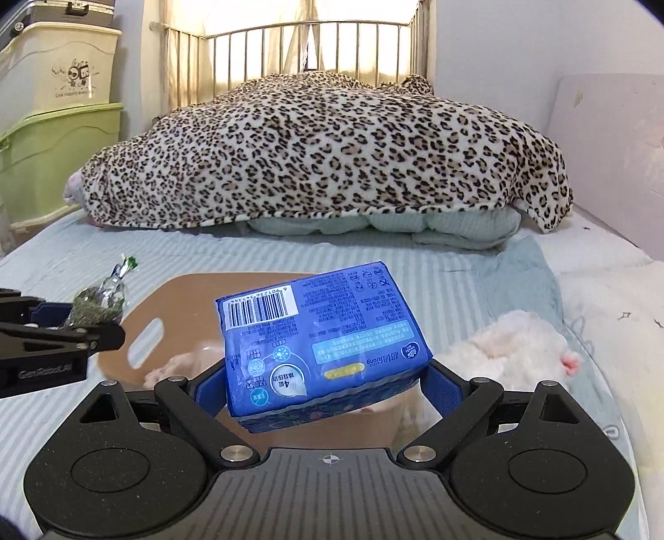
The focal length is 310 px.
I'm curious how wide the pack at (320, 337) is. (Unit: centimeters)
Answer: 8.0cm
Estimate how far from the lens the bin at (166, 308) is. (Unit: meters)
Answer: 0.355m
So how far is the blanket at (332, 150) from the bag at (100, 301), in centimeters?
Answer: 55.6cm
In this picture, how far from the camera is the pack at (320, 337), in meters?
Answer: 0.122m
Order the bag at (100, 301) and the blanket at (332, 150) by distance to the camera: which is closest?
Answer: The bag
